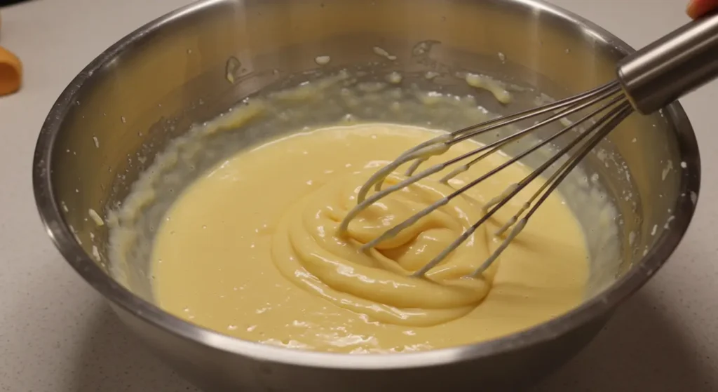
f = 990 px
[INFO] the pale yellow batter near x=342, y=289 observed depth: 0.362 m.
[INFO] the pale yellow batter near x=342, y=289 maximum length: 0.165 m.
